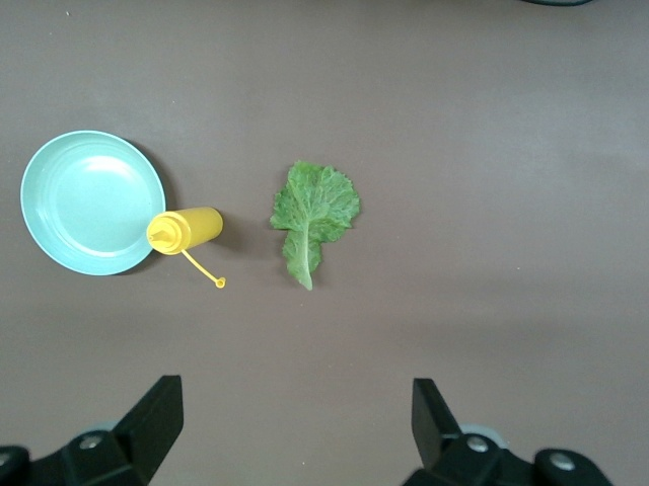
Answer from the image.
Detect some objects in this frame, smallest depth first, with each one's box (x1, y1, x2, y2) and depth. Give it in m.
1. yellow squeeze bottle: [147, 207, 226, 289], 0.410 m
2. green lettuce leaf: [270, 161, 360, 290], 0.536 m
3. turquoise plate: [21, 131, 165, 275], 0.549 m

